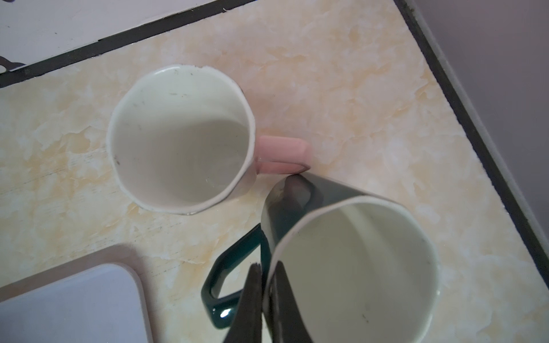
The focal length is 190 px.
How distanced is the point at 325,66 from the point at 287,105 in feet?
0.226

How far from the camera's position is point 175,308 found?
195 millimetres

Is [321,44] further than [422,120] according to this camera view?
Yes

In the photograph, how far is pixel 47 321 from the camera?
19.2 cm

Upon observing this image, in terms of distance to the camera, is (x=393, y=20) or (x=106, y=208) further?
(x=393, y=20)

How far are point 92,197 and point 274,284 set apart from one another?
0.247 meters

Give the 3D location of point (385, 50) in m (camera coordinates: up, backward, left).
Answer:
(0.135, -0.242, -0.148)

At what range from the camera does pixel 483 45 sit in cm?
23.8

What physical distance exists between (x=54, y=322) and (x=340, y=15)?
0.457 meters

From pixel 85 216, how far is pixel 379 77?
1.230ft

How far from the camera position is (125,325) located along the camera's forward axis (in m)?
0.191

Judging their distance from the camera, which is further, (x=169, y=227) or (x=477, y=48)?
(x=477, y=48)

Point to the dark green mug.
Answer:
(350, 267)

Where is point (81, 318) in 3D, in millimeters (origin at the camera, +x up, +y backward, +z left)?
(-144, -193, 186)

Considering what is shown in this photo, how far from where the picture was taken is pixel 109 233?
8.28 inches

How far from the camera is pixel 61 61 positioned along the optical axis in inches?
10.23

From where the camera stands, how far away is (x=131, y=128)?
0.379 feet

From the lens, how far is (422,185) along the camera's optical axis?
21.1 cm
